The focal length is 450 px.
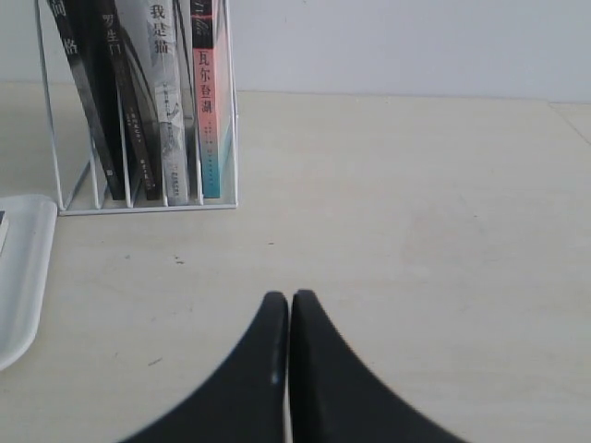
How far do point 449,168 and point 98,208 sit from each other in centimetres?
37.0

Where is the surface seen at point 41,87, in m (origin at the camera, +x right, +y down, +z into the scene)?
(-0.362, -0.164, 0.657)

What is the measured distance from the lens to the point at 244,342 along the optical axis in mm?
88

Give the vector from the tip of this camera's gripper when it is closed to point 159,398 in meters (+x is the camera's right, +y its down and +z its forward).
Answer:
(-0.083, 0.090, 0.164)

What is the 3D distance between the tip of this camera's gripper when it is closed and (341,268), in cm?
26.3

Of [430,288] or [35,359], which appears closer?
[35,359]

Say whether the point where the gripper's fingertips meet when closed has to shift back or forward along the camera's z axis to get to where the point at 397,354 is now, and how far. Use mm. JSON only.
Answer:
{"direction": "forward", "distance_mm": 193}

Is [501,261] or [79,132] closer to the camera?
[501,261]

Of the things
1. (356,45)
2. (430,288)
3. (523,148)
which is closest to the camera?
(430,288)

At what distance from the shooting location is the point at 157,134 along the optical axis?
433 mm

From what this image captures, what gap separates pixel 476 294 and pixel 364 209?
130mm

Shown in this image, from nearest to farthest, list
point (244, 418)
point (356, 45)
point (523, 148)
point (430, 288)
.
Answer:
point (244, 418) < point (430, 288) < point (523, 148) < point (356, 45)

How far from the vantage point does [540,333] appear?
13.06 inches

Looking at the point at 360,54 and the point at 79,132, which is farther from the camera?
the point at 360,54

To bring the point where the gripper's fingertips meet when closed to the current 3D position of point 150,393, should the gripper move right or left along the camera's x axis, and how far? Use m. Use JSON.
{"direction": "left", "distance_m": 0.089}

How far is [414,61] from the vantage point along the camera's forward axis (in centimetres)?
63.1

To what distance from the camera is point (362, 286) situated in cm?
36.4

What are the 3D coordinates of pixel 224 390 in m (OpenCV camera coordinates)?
(-0.011, 0.030, 0.072)

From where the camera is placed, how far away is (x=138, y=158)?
0.425 meters

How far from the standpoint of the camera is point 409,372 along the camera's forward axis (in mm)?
303

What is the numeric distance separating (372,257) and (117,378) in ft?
0.707

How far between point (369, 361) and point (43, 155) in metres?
0.416

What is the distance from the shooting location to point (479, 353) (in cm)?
31.7

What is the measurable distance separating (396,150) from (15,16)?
1.756ft

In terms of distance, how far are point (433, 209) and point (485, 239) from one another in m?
0.057

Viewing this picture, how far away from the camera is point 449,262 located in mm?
389

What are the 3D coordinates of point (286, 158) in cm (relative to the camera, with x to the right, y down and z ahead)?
(-0.9, -5.0, 51.9)
